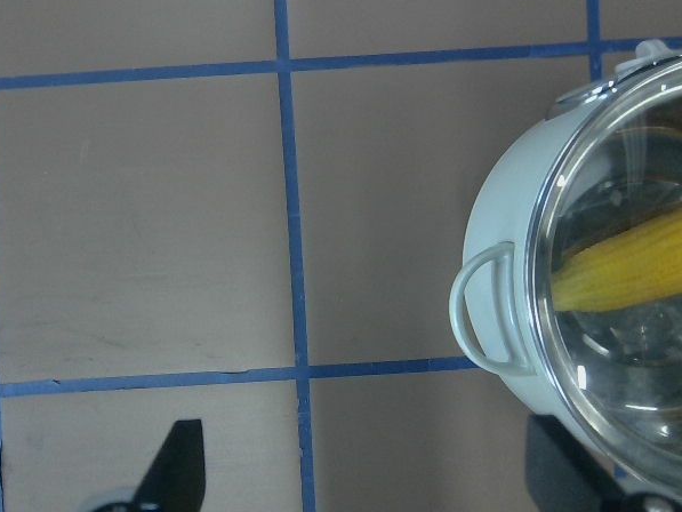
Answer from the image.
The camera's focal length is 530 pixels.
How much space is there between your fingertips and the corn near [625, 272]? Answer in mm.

238 mm.

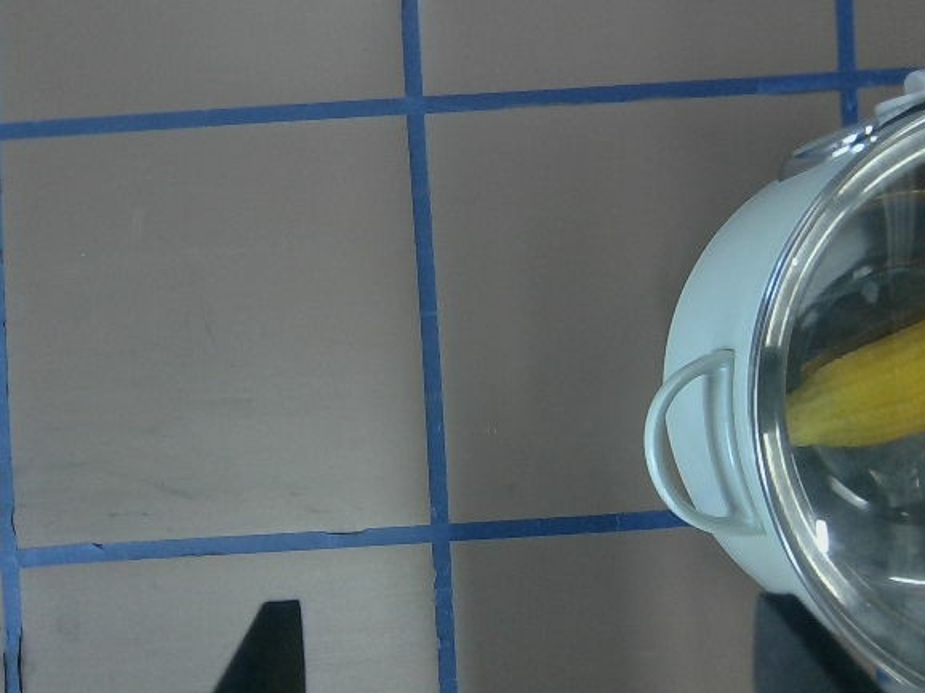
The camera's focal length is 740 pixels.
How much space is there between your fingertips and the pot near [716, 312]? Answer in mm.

193 mm.

